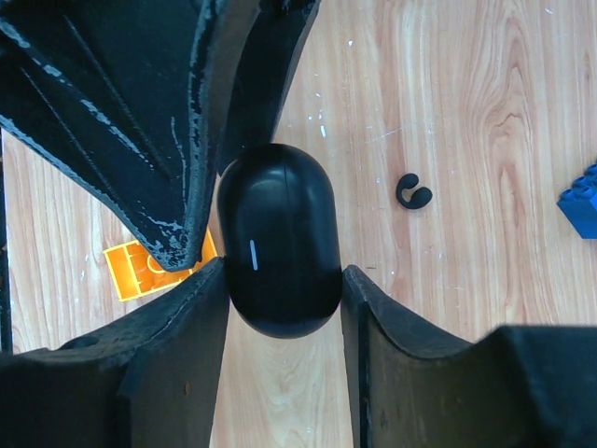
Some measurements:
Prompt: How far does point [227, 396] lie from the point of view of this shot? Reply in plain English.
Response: The range from the camera to point [227, 396] is 27.4 centimeters.

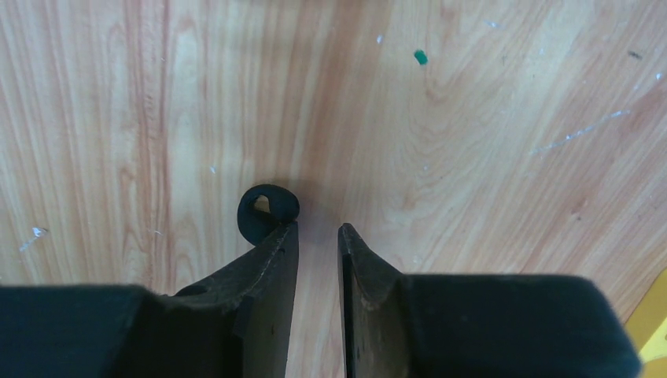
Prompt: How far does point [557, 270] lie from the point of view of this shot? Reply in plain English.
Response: The range from the camera to point [557, 270] is 19.0 centimeters.

